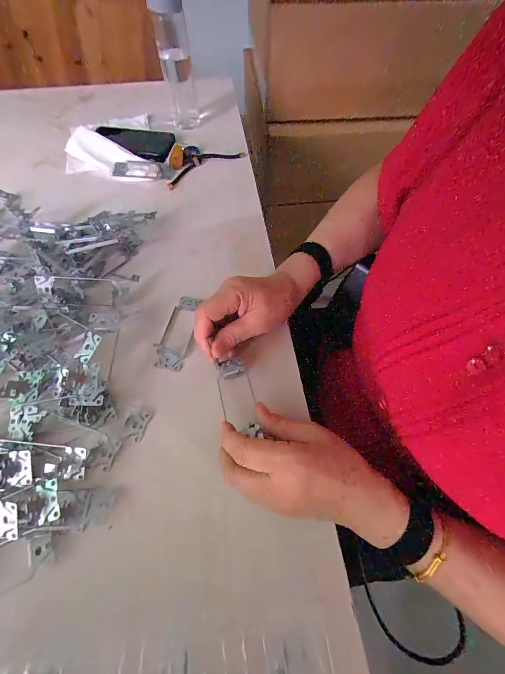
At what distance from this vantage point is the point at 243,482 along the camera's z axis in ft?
0.79

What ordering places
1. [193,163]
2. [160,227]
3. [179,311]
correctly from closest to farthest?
[179,311] → [160,227] → [193,163]

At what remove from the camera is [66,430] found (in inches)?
11.73

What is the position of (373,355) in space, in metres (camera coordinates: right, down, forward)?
(0.137, 0.021, 0.318)

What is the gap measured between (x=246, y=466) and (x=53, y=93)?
0.87 metres

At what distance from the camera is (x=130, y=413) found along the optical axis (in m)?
0.31

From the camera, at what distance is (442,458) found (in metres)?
0.26

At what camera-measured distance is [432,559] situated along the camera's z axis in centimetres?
23.0

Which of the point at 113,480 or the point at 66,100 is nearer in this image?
the point at 113,480

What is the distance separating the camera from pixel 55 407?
0.30 metres

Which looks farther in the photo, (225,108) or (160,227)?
(225,108)

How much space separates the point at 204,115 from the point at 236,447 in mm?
668

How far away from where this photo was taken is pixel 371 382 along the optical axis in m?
0.31

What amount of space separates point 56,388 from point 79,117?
2.132ft

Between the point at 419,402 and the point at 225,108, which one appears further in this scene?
the point at 225,108

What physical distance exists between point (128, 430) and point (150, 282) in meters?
0.20

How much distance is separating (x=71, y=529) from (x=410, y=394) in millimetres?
356

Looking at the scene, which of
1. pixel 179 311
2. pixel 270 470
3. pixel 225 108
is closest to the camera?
pixel 270 470

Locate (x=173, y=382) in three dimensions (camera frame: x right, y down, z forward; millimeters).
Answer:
(-93, 54, 331)

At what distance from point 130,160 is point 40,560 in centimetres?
58.0

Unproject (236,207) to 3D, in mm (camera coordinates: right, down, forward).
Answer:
(-27, -219, 475)

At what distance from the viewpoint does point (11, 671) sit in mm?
202

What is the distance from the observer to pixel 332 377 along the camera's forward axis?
0.33m
